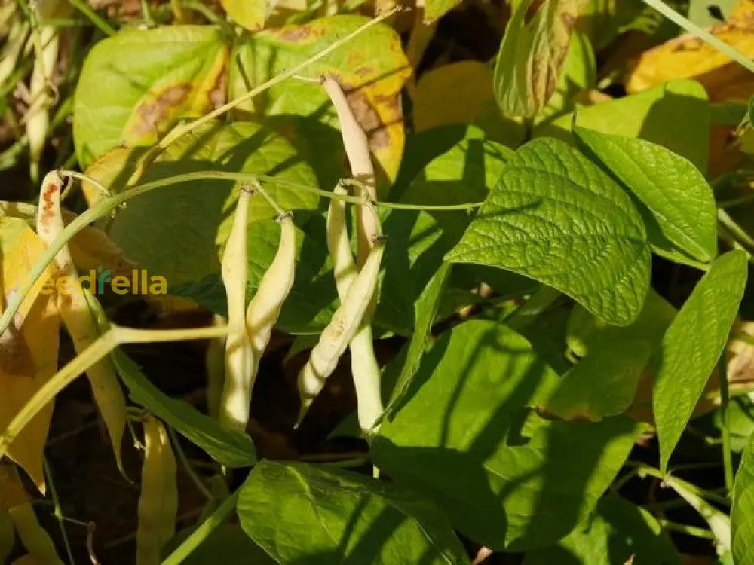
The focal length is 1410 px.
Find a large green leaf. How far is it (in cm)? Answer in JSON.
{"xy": [495, 444], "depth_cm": 57.4}
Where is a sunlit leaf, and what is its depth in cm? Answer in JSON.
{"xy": [695, 347], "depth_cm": 54.2}
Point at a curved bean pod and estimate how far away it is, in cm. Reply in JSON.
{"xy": [82, 316], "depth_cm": 56.5}
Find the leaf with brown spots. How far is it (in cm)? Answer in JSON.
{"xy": [347, 67], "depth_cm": 66.9}
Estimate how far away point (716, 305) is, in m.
0.544
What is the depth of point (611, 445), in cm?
57.4
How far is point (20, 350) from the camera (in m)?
0.564
